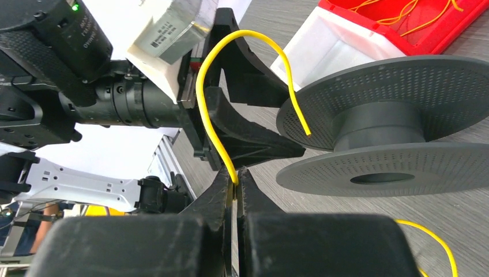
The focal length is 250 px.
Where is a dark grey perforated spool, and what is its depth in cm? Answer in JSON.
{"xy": [394, 103], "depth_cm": 21.2}
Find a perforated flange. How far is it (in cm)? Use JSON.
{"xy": [440, 83], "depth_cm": 19.2}
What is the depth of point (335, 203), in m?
0.364
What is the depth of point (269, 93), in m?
0.245
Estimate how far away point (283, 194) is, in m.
0.436
